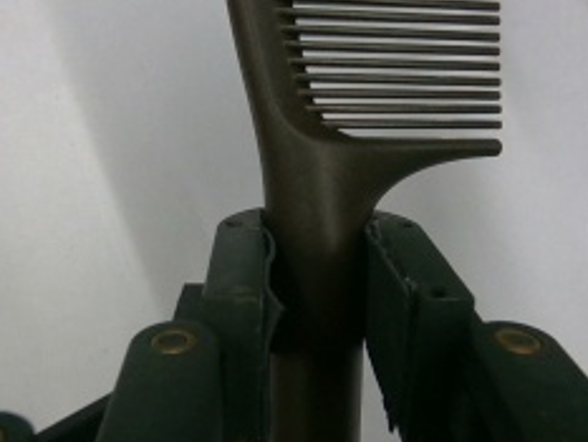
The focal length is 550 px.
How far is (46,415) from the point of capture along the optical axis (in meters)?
0.149

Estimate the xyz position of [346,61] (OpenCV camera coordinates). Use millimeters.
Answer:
(8, -24, 84)

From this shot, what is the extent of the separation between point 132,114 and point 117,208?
0.095 ft

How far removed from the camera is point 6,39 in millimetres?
163

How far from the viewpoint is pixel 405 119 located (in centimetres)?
8.6

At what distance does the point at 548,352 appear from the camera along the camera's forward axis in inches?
2.68

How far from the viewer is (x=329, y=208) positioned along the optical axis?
87 mm

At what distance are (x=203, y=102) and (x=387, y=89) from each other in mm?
95

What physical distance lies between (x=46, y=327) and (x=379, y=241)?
110 mm

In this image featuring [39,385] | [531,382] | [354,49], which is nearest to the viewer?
[531,382]

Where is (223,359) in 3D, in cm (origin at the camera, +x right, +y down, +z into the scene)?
(-0.9, 1.8, 7.1)

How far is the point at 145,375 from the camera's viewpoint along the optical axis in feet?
0.202

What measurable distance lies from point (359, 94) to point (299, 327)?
3.8 centimetres

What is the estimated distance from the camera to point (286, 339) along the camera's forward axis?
9.1 cm

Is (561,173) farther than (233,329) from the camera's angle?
Yes

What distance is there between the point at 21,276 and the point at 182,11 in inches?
3.72

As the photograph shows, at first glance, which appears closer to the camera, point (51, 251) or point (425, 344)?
point (425, 344)

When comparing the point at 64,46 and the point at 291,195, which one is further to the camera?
the point at 64,46

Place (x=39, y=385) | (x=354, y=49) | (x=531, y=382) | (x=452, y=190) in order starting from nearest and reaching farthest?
(x=531, y=382)
(x=354, y=49)
(x=39, y=385)
(x=452, y=190)

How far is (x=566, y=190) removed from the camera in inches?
7.05

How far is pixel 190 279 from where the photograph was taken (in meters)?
0.160

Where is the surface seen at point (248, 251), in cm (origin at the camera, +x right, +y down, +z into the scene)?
(-0.7, 0.5, 8.6)
